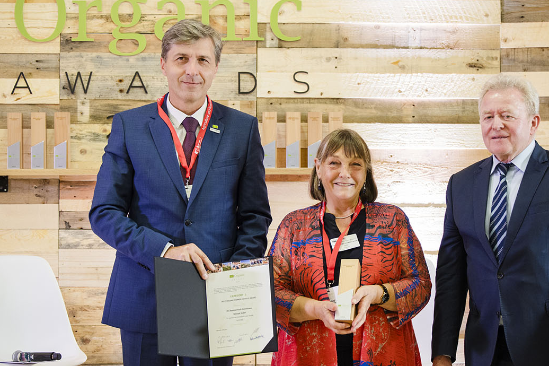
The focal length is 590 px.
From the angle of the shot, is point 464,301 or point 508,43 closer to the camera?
point 464,301

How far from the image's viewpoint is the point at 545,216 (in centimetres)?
178

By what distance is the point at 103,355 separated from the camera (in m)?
3.44

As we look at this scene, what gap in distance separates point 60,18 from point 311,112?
1.58m

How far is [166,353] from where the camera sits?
5.55 feet

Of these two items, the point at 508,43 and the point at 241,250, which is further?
the point at 508,43

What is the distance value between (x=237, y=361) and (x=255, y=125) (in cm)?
175

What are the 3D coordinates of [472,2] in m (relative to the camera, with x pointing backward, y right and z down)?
(-3.44, 1.17, -1.06)

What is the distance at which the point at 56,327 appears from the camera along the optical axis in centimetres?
302

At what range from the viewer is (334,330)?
180 centimetres

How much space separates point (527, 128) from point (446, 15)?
1766 mm

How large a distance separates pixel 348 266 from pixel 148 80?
215 centimetres

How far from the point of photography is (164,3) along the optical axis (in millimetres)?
3501

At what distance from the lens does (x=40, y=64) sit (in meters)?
3.55

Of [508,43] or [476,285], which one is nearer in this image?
[476,285]

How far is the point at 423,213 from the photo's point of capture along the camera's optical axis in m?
3.42

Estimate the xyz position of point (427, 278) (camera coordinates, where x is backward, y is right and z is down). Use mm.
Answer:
(-1988, 519, 325)

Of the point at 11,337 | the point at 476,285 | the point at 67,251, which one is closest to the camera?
the point at 476,285

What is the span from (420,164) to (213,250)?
1.85 meters

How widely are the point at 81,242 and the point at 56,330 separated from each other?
2.04ft

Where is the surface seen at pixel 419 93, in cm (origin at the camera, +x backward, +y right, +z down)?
(-345, 85, -53)

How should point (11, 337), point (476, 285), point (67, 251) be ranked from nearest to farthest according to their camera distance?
point (476, 285) < point (11, 337) < point (67, 251)

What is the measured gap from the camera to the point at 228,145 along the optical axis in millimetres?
2044
